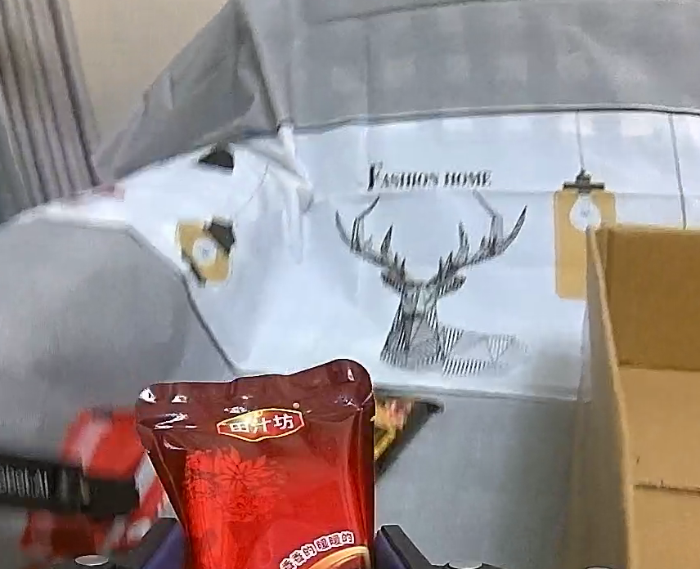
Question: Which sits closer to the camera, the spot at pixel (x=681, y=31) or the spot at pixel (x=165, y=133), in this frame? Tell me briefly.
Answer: The spot at pixel (x=681, y=31) is in front.

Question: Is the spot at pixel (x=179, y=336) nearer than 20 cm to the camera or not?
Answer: No

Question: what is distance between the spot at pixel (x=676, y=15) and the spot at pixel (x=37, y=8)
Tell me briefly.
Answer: My estimate is 94 cm.

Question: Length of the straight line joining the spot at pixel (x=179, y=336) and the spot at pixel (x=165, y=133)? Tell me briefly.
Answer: Roughly 39 cm.

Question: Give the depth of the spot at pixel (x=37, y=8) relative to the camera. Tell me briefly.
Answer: 88 cm from the camera.

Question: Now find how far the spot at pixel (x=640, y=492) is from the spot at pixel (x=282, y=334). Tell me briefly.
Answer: 35 cm

